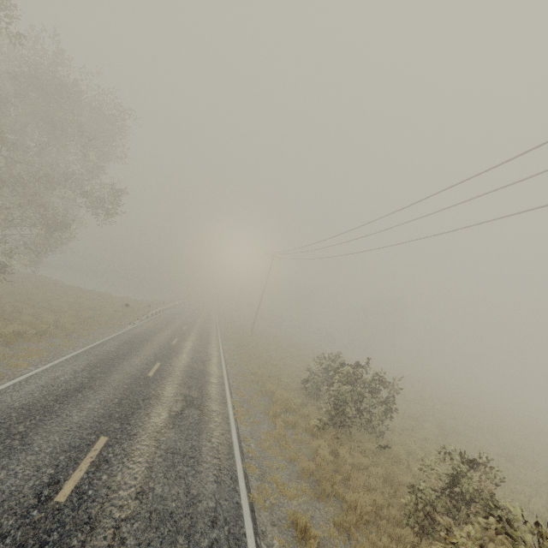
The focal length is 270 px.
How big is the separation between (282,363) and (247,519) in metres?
18.1

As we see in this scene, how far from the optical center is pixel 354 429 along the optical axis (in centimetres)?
1273

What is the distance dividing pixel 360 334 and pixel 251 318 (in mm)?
27661

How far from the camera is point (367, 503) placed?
6902mm

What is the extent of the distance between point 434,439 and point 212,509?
1433cm

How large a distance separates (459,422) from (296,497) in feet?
62.8

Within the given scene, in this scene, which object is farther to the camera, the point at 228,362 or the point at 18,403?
the point at 228,362

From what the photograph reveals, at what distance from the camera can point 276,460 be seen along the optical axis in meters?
8.80

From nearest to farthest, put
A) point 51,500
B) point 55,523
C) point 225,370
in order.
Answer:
point 55,523, point 51,500, point 225,370

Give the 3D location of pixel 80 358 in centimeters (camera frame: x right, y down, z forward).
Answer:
(-862, 377, 1223)

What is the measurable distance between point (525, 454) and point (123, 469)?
70.9ft

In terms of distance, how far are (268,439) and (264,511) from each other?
3.44m

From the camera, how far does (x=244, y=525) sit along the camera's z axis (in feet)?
18.7

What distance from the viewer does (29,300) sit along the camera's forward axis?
2056 cm

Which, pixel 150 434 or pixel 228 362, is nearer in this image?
pixel 150 434

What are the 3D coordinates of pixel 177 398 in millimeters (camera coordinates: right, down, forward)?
(-3752, 4852, 10672)

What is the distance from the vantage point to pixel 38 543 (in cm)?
416

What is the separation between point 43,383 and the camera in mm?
9125

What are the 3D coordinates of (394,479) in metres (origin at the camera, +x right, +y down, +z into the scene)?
(4.05, 6.91, 9.23)

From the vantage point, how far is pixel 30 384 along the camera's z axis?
8.82 metres

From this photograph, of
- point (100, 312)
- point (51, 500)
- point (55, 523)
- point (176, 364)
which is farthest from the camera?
point (100, 312)

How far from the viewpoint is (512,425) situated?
2445 centimetres
